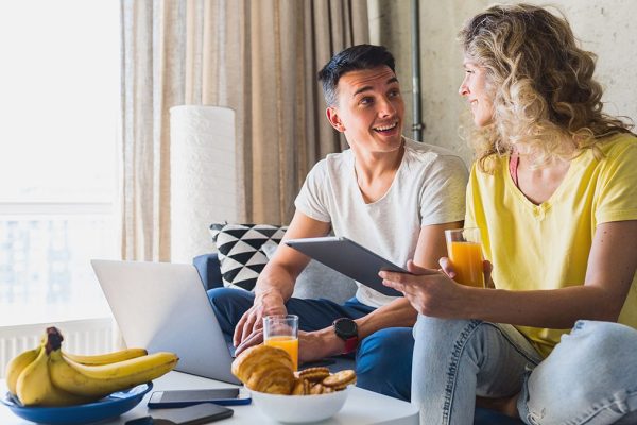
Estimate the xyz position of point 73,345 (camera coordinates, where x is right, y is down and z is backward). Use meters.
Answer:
(-1.03, 0.56, -2.98)

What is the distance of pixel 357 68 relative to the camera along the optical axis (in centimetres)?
226

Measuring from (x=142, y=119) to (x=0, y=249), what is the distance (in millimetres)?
795

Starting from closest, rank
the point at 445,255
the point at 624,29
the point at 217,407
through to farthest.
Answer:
1. the point at 217,407
2. the point at 445,255
3. the point at 624,29

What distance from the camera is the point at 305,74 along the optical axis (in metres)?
3.41

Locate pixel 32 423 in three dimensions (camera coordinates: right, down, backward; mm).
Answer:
(-457, 337, -1133)

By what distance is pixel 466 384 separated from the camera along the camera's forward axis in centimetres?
135

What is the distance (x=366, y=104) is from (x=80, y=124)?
153 cm

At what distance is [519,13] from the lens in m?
1.68

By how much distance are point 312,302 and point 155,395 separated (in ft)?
3.15

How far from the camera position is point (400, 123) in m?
2.21

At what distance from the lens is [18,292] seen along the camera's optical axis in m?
2.97

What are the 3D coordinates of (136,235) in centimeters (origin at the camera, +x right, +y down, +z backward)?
(-78, 10, -304)

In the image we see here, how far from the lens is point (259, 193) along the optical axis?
326 cm

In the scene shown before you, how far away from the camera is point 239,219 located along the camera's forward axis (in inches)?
127

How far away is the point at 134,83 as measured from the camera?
3.05m

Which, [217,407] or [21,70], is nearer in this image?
[217,407]

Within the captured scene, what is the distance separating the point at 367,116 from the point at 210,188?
0.86 meters

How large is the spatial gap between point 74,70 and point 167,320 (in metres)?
2.05

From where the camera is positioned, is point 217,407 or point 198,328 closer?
point 217,407

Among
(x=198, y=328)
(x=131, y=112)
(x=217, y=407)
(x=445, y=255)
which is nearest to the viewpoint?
(x=217, y=407)

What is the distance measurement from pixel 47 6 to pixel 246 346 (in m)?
2.11

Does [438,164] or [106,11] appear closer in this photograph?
[438,164]
